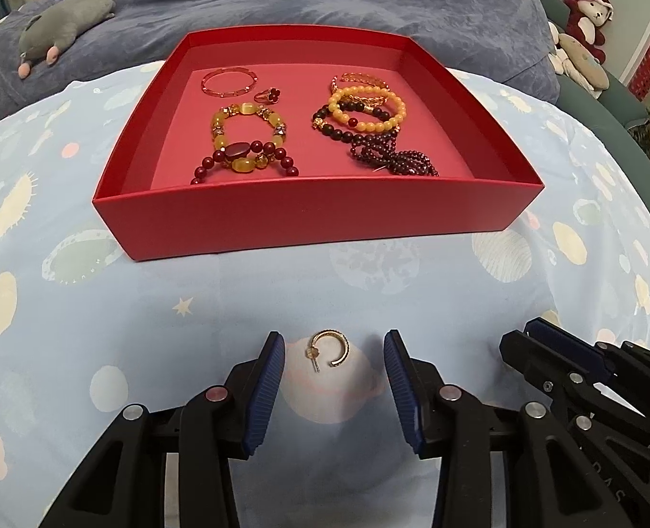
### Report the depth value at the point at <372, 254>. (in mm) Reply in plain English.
The camera sees the point at <372, 254> at a depth of 157 millimeters.

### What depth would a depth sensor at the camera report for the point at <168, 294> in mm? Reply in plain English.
The picture puts the point at <168, 294> at a depth of 131 millimeters.

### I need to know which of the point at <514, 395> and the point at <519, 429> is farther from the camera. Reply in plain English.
Of the point at <514, 395> and the point at <519, 429>, the camera is farther from the point at <514, 395>.

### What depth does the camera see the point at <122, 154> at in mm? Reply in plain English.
The camera's distance to the point at <122, 154> comes out to 117 millimeters.

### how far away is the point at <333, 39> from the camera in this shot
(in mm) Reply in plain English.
Measured from the camera, the point at <333, 39> is 246 millimeters away.

